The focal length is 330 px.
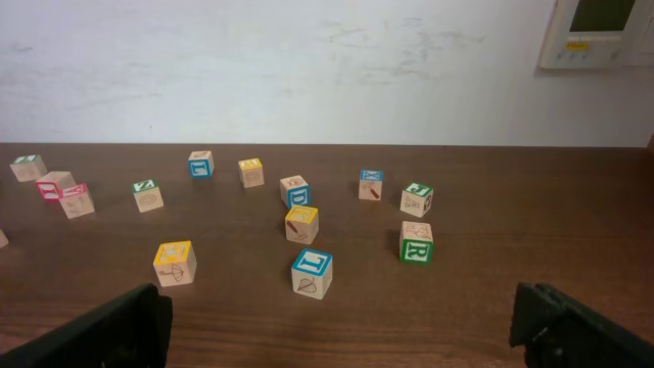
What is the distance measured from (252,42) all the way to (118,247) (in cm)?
37.5

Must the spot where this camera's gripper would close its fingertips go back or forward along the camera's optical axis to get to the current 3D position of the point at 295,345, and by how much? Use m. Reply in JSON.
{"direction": "forward", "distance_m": 0.176}

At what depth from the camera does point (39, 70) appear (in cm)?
58.2

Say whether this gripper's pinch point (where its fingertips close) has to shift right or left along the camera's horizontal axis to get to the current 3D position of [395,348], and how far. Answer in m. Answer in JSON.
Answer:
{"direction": "right", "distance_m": 0.058}

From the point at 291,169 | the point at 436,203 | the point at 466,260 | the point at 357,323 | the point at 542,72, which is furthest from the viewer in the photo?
the point at 542,72

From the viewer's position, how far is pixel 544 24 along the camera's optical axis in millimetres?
553

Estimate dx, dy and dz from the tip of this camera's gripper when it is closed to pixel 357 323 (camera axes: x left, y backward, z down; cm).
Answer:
(-2.9, -19.4, 8.8)

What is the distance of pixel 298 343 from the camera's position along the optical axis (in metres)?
0.272

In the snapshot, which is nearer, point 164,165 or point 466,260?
point 466,260

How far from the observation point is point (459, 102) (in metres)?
0.610

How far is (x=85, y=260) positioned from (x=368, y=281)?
30.8cm

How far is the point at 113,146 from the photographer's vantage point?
0.634m

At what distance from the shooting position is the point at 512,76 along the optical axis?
591 millimetres

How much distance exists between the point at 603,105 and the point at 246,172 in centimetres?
66.1

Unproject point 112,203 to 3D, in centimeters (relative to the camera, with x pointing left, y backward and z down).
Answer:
(29.5, -45.9, 3.0)

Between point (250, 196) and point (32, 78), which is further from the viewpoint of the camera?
point (32, 78)

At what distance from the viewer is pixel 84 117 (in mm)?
624

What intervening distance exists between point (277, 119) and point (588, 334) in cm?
59.0

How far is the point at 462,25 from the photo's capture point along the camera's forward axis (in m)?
0.550

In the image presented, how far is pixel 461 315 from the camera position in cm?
29.4

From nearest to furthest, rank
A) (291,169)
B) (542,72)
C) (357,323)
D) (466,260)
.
(357,323), (466,260), (291,169), (542,72)

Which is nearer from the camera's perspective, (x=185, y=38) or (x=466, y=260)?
(x=466, y=260)

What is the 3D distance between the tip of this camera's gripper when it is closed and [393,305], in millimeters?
233

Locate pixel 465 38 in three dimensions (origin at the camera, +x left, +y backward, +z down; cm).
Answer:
(-24.0, -55.9, -24.5)

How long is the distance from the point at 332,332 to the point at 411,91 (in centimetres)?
45.4

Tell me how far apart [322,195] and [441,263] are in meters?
0.189

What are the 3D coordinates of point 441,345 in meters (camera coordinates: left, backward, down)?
(-0.096, -0.270, 0.133)
